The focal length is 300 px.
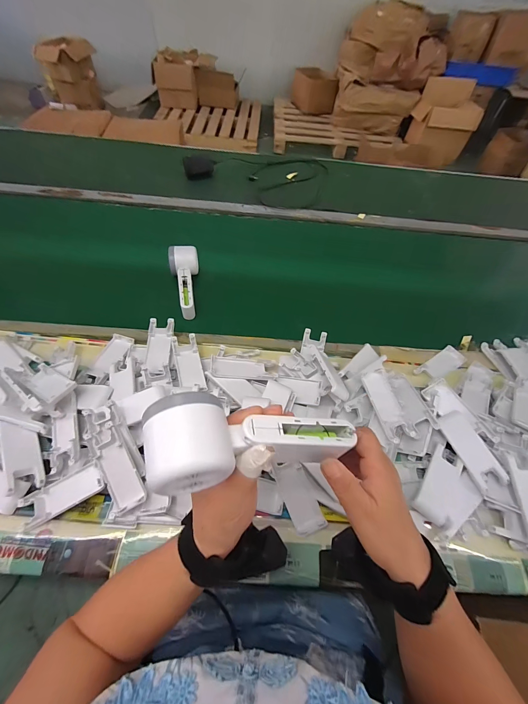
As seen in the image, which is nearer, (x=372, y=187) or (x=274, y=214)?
(x=274, y=214)

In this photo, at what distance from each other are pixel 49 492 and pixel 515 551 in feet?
1.920

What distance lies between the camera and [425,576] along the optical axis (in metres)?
0.238

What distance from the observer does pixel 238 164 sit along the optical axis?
0.870 meters

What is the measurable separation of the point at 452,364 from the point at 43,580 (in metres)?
1.248

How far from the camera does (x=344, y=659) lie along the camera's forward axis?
1.271 ft

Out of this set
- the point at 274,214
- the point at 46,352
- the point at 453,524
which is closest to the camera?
the point at 453,524

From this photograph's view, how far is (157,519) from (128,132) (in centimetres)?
188.3

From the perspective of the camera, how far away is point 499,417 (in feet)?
1.450

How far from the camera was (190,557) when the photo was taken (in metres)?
0.258

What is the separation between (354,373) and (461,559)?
0.264 m

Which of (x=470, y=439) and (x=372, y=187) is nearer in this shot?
(x=470, y=439)

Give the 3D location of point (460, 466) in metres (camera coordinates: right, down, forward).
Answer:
(0.264, 0.154, 0.397)

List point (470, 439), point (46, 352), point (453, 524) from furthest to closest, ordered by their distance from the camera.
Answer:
1. point (46, 352)
2. point (470, 439)
3. point (453, 524)

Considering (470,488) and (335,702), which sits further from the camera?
(470,488)

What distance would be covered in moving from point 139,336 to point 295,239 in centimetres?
50.1

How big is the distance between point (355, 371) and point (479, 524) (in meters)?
0.248

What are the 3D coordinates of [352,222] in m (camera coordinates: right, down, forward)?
(0.237, -0.346, 0.790)

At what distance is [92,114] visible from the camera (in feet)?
5.083

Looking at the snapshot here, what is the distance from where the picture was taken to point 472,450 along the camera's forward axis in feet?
1.317

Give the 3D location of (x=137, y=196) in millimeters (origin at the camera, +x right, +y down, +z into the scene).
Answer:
(-338, -417, 788)

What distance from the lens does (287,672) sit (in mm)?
222

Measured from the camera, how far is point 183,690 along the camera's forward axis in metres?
0.222
